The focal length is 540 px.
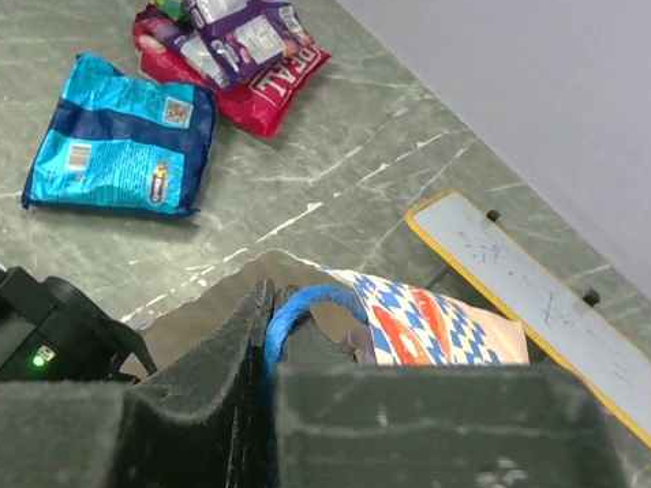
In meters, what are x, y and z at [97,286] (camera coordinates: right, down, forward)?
(-0.228, 0.043, 0.526)

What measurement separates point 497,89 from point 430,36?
12.4 cm

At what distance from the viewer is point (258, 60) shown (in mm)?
627

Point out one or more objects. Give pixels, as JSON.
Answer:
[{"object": "checkered wall", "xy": [431, 318]}]

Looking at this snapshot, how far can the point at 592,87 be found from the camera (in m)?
0.62

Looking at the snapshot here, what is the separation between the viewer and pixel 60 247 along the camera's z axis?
535 mm

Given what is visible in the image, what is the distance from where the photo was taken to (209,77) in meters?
0.63

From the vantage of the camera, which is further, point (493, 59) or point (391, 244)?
point (493, 59)

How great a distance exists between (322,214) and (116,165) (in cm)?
23.7

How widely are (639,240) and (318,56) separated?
0.47 metres

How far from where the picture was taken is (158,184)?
1.781ft

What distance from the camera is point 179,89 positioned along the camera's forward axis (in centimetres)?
61.1

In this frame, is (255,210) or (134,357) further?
(255,210)

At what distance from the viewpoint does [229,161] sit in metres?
0.64

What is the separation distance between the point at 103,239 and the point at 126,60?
26.7 centimetres

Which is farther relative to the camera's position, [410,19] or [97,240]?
[410,19]

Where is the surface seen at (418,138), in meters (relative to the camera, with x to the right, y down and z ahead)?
(0.126, -0.144, 0.735)

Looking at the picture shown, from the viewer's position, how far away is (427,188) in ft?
2.28
